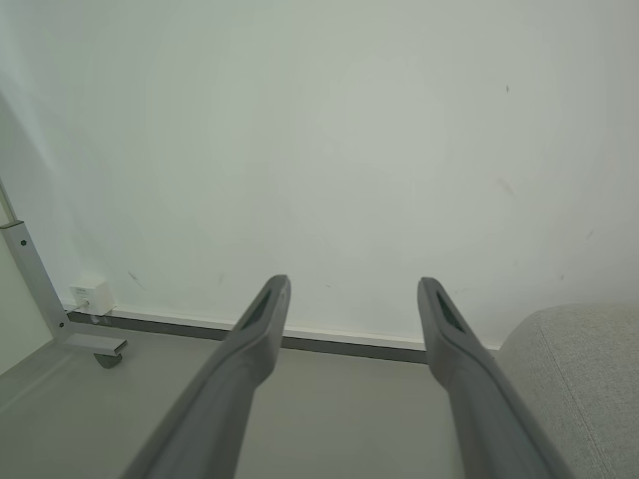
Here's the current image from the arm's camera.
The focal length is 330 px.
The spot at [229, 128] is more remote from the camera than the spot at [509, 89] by 17.8 cm.
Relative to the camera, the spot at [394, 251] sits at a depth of 67.2 cm.
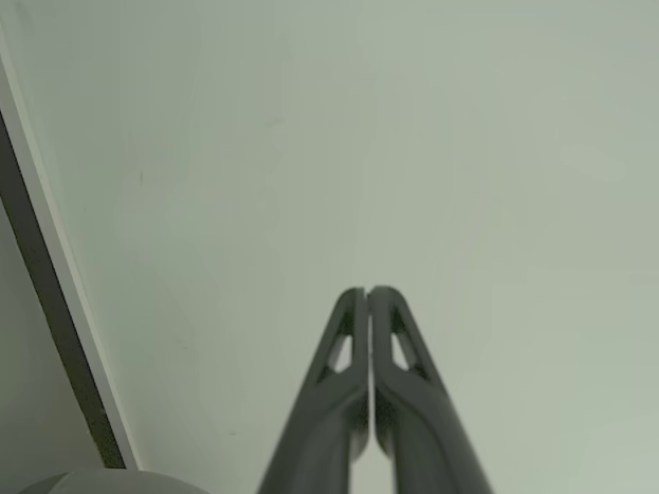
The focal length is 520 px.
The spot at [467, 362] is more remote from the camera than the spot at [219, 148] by 13.4 cm.
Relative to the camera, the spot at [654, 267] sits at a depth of 68.1 cm.
